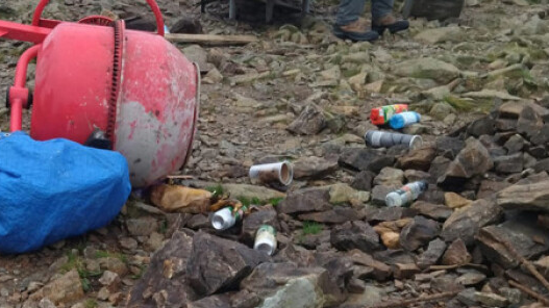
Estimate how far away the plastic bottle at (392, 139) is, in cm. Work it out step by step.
Endpoints: (364, 139), (420, 139)
Physical size ≈ 32.7 cm
Apparent size = 420 − 364 = 56 px
Focal length ≈ 780 px
Distance from the camera = focal length × physical size / apparent size = 780 × 32.7 / 56 = 455.5 cm
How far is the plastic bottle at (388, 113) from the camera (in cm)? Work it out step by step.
Endpoints: (369, 117), (408, 108)
Physical size ≈ 25.2 cm
Apparent size = √((408 − 369)² + (117 − 108)²) = 40 px
Distance from the camera = focal length × physical size / apparent size = 780 × 25.2 / 40 = 491.4 cm
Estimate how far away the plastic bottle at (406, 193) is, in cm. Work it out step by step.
Endpoints: (385, 204), (427, 184)
Physical size ≈ 22.3 cm
Apparent size = √((427 − 385)² + (204 − 184)²) = 47 px
Distance from the camera = focal length × physical size / apparent size = 780 × 22.3 / 47 = 370.1 cm
